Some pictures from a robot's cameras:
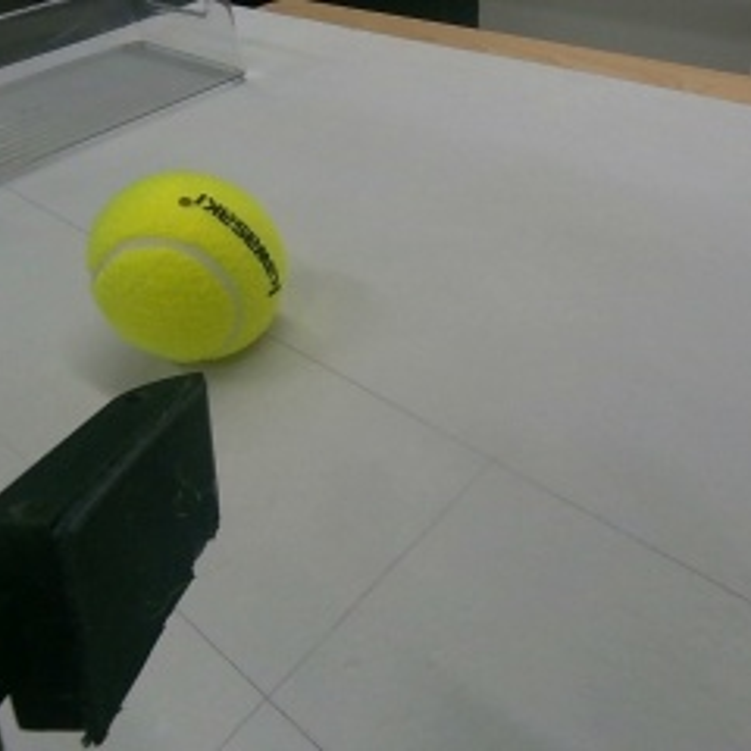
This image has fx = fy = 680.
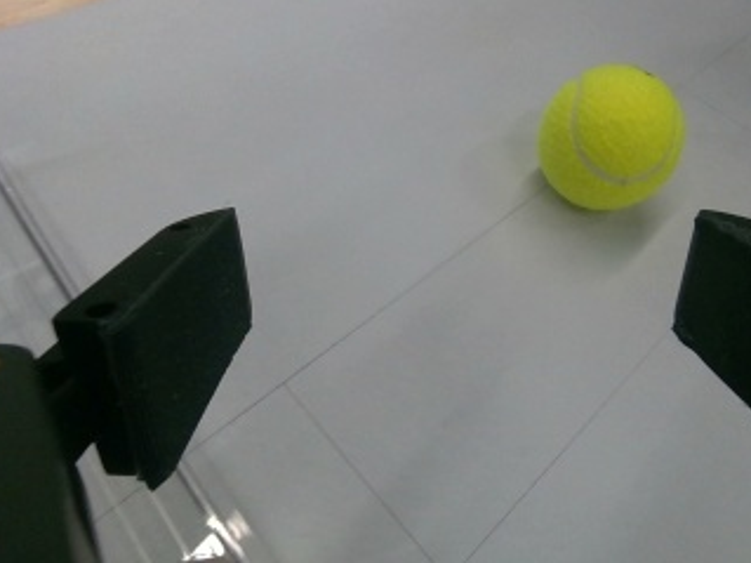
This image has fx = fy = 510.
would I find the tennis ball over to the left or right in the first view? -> Left.
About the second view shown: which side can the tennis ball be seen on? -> Right.
